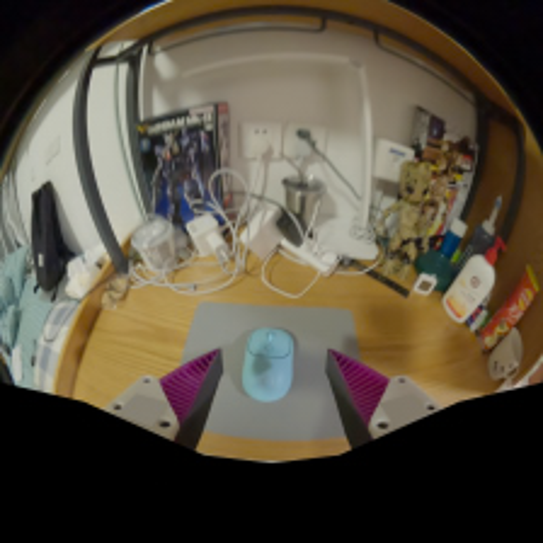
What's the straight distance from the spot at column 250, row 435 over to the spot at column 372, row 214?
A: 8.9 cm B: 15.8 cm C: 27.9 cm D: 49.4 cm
D: 49.4 cm

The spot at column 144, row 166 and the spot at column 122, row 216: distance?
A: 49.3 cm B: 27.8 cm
B: 27.8 cm

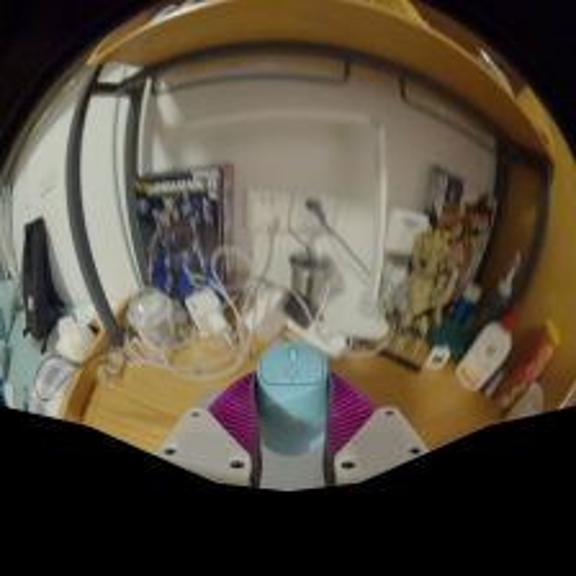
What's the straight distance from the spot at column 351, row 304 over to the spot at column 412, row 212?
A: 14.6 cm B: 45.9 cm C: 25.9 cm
C: 25.9 cm

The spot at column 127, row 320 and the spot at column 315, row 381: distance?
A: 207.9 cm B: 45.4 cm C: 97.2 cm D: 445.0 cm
B: 45.4 cm

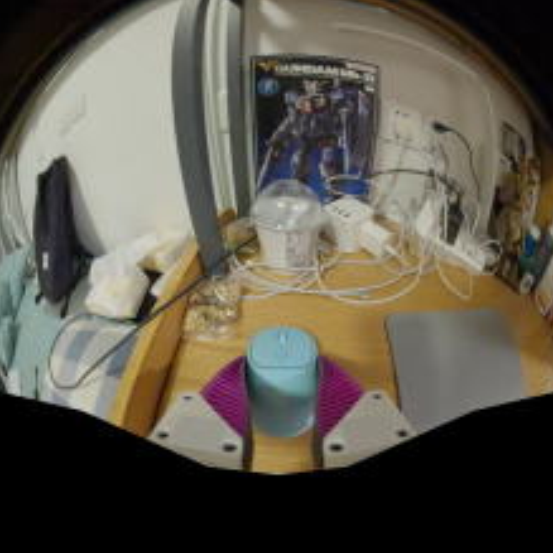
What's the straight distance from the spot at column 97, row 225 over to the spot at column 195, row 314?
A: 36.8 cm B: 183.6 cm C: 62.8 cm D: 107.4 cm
C: 62.8 cm

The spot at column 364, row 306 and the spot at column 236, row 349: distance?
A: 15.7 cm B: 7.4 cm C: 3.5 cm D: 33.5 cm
A: 15.7 cm

